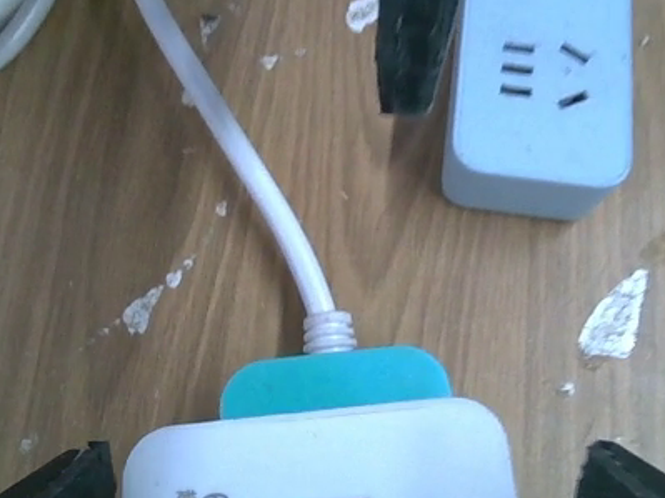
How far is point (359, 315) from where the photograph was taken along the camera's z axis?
6.79 inches

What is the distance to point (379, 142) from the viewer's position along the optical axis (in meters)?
0.189

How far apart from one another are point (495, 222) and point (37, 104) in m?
0.139

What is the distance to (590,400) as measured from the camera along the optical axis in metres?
0.164

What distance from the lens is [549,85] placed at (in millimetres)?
164

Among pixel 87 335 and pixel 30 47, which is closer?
pixel 87 335

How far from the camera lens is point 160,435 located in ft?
0.280

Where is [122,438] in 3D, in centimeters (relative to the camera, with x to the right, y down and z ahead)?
(-5.2, 4.7, 16.3)

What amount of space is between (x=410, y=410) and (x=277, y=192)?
0.097 meters

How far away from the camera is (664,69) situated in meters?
0.196

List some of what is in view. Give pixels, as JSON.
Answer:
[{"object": "white cable", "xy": [252, 170]}]

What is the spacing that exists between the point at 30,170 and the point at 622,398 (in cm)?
17.3

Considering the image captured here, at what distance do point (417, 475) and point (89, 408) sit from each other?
11.1 cm

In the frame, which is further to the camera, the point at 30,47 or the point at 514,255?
the point at 30,47

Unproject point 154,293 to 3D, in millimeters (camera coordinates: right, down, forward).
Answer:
(-48, 12, 175)

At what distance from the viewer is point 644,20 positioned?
0.664 ft

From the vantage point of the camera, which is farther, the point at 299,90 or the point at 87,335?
the point at 299,90

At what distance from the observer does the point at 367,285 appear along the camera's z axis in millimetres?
175
